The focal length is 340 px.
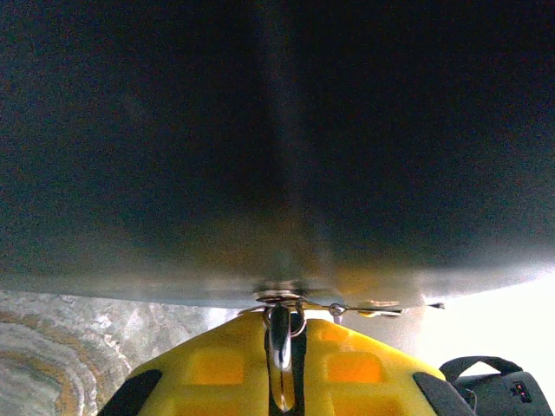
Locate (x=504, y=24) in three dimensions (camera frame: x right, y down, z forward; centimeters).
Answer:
(2.3, -1.8, 3.3)

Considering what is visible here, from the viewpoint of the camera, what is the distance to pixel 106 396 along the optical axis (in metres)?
0.10

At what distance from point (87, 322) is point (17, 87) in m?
0.08

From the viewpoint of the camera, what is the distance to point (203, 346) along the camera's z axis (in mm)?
73

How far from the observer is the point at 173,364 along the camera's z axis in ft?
0.22

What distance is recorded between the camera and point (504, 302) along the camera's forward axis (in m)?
0.59

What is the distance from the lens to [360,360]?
0.230 ft

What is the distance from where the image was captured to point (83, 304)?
0.09 metres

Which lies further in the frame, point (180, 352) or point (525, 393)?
point (525, 393)

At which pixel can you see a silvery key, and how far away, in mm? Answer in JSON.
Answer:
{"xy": [279, 347], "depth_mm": 73}

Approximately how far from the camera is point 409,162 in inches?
1.79

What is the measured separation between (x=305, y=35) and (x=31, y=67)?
1.15 inches

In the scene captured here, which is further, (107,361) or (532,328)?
(532,328)

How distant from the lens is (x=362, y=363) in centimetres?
7.0

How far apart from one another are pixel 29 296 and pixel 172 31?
7.3cm

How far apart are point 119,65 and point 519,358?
73.4 centimetres

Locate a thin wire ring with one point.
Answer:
(337, 309)

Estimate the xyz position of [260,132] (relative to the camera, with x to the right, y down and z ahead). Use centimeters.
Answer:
(-0.2, -0.9, 4.3)

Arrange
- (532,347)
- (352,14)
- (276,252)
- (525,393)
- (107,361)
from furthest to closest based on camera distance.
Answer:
(532,347)
(525,393)
(107,361)
(276,252)
(352,14)
